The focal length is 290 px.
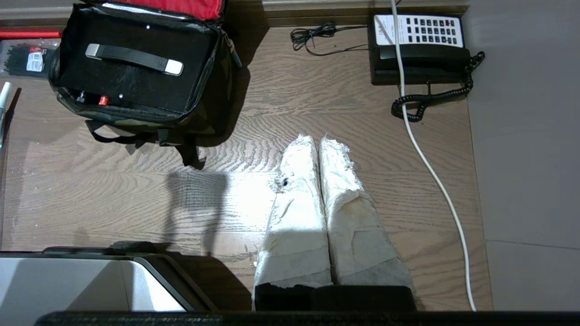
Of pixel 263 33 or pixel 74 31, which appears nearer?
pixel 74 31

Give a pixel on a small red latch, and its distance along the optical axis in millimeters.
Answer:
(104,99), 557 millimeters

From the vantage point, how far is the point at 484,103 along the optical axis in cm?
59.2

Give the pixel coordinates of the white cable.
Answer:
[430,168]

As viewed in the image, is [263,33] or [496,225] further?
[263,33]

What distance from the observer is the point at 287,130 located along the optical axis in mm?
670

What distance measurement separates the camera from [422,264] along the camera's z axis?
0.594 metres

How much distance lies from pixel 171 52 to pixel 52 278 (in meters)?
0.412

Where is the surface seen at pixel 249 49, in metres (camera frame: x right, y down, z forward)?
(-0.101, -0.281, 0.712)

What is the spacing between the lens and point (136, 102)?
0.542 meters

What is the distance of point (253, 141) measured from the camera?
2.191 feet

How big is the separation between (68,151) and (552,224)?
959mm

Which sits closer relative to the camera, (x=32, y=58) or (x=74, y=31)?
(x=74, y=31)

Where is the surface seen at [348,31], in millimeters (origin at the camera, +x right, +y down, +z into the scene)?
(140, -324, 710)

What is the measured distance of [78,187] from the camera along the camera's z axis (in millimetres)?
666

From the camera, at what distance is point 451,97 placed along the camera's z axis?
645 millimetres

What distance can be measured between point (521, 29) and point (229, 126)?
1.917 feet

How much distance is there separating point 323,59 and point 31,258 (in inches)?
25.41

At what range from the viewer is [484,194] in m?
0.598
